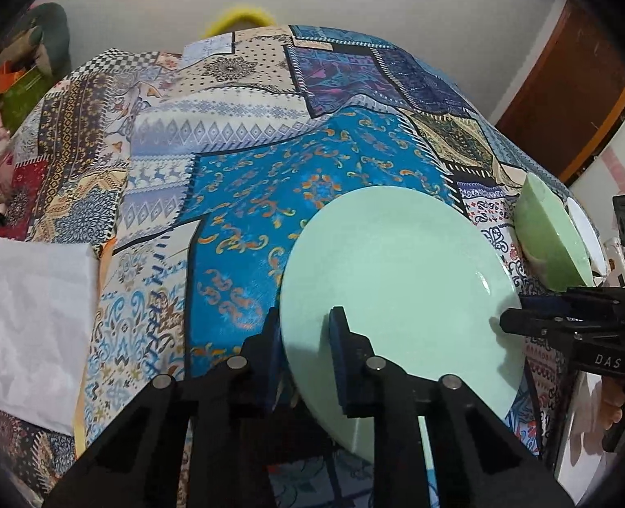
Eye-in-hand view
the surface at 141,267 or the surface at 261,104 nearer camera ... The surface at 141,267
camera range gap the surface at 273,196 over the surface at 183,391 ... 10.2 centimeters
estimated 3D distance, the surface at 412,286 to the surface at 311,173 ... 10.4 centimeters
the surface at 412,286 distance to camera ... 14.5 centimeters
the surface at 311,173 z distance from camera ... 17.5 centimeters
Distance (the surface at 261,104, the surface at 510,350) ... 37.0 centimeters
